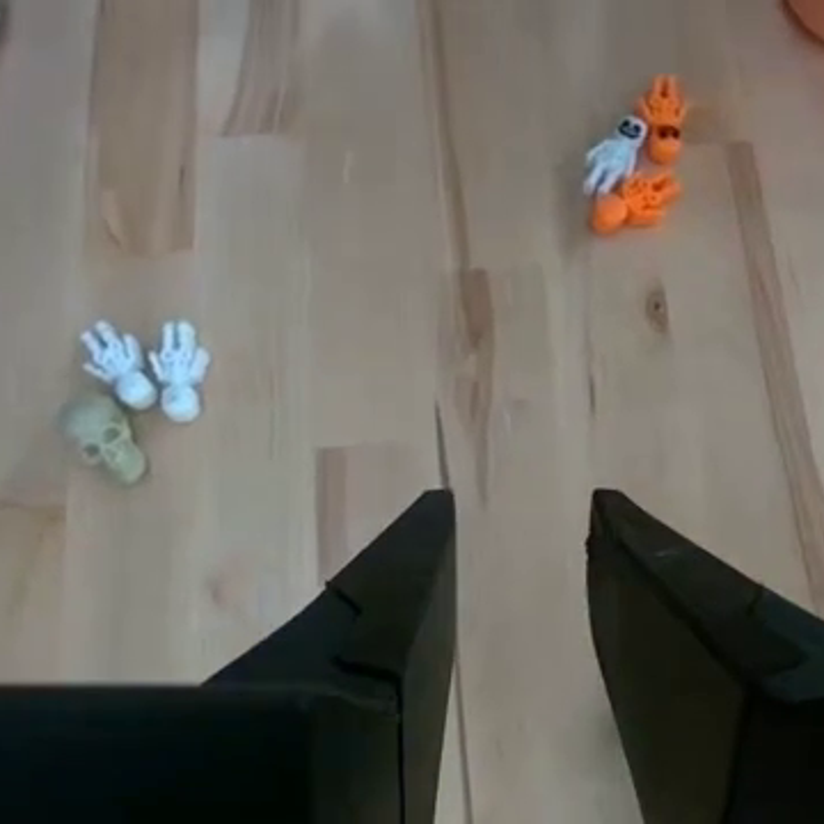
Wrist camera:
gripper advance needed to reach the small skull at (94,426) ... 5.3 inches
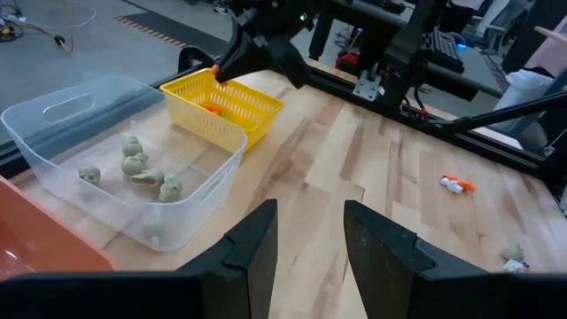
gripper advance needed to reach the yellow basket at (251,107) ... 14.9 inches
